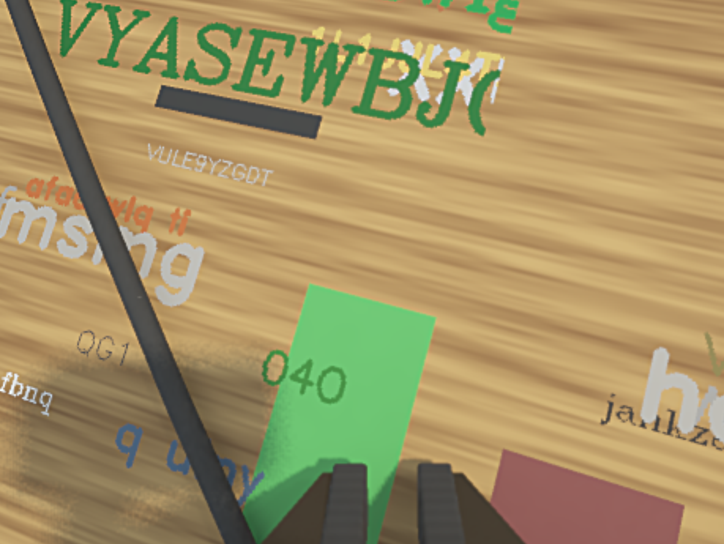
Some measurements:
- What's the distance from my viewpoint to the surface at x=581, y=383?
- roughly 104 millimetres
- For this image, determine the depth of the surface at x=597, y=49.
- roughly 112 millimetres
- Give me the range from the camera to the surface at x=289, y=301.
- roughly 120 millimetres
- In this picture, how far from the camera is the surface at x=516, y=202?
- roughly 112 millimetres
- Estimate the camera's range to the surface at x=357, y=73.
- roughly 124 millimetres
